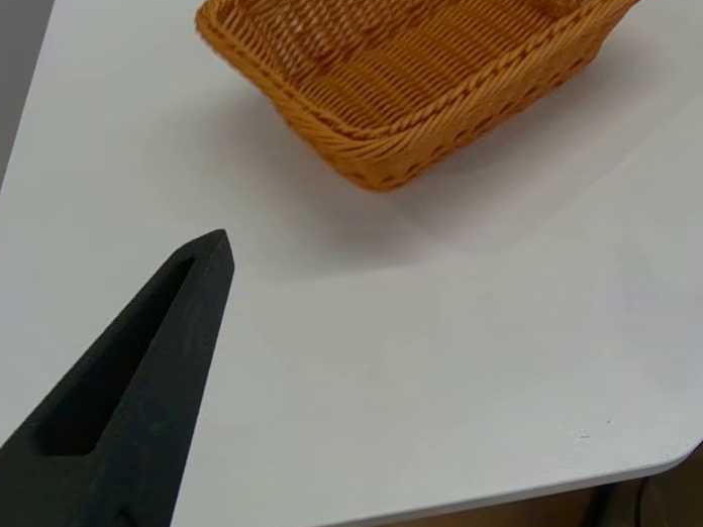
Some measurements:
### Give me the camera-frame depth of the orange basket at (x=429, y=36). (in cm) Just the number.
52.4

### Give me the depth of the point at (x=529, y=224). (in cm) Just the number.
42.0

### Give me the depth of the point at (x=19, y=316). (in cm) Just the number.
42.8

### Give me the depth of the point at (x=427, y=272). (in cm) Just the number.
40.9

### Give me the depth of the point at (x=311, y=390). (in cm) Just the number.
37.3

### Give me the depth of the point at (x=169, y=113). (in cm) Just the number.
52.1

